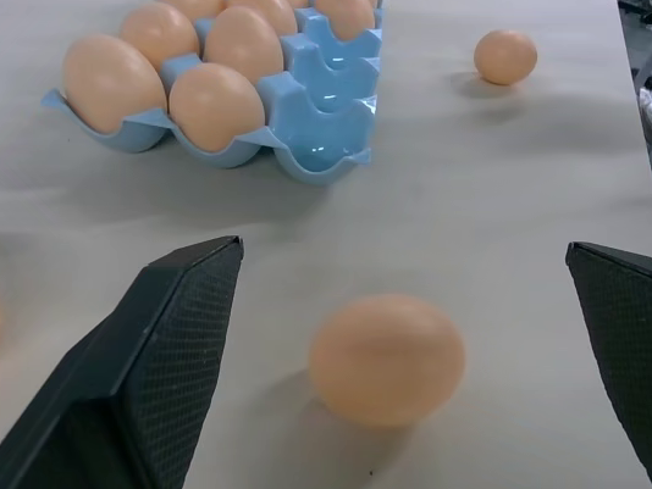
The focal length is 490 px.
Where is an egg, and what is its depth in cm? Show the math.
Location: (112, 83)
Edge pixels: (89, 36), (125, 116)
Size in pixels = √((125 − 89)² + (116 − 36)²) = 88 px
True size ≈ 3.7 cm
Distance from the camera = focal length × true size ÷ size in pixels = 490 × 3.7 ÷ 88 = 20.6 cm
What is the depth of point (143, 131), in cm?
22.6
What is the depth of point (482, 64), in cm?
34.5
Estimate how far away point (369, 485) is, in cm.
14.2
